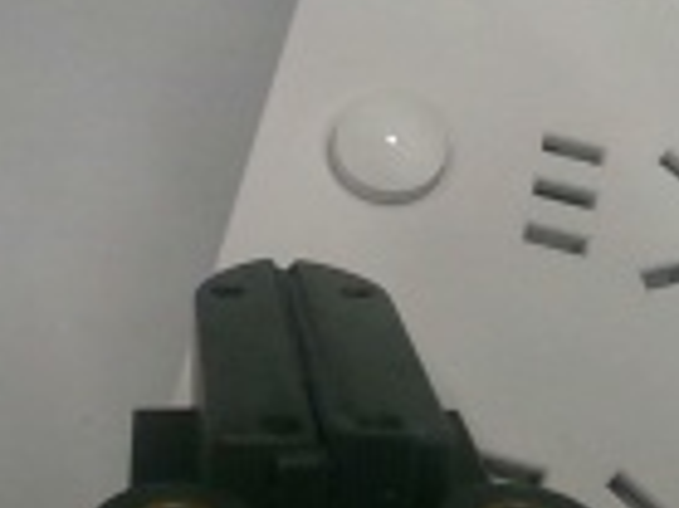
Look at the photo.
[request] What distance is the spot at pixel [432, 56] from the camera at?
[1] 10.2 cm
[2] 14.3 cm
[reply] 2
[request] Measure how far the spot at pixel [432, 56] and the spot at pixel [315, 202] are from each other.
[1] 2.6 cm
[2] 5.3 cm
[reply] 1
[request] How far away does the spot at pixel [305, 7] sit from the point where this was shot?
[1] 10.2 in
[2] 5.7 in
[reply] 2
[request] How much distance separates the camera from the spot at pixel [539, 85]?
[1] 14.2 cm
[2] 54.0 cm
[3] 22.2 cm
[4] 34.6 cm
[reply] 1
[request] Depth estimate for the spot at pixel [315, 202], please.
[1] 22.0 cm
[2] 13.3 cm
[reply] 2
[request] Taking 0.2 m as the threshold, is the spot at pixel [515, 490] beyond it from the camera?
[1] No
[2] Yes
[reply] 1
